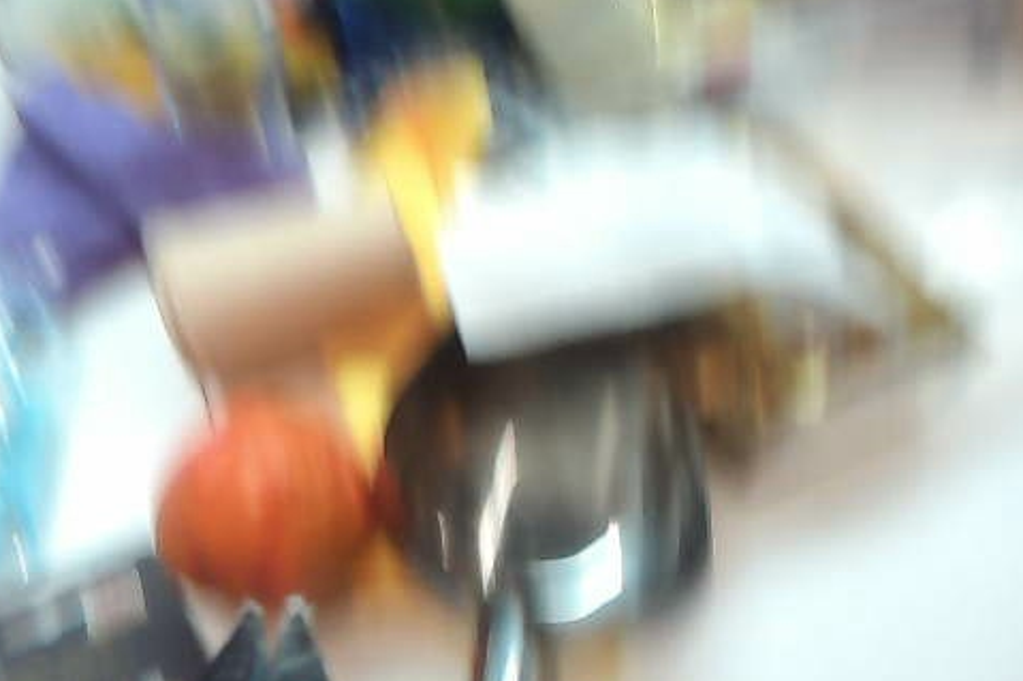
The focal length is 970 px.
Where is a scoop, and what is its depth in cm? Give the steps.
Location: (545, 472)
Endpoints: (420, 565), (707, 519)
Size in the image = sqrt((707 - 420)**2 + (565 - 519)**2) = 291 px
True size ~ 10.5 cm
Depth = focal length * true size / size in the image = 970 * 10.5 / 291 = 35.0 cm
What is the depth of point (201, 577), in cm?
29.6
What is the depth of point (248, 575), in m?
0.30
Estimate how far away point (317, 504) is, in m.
0.32
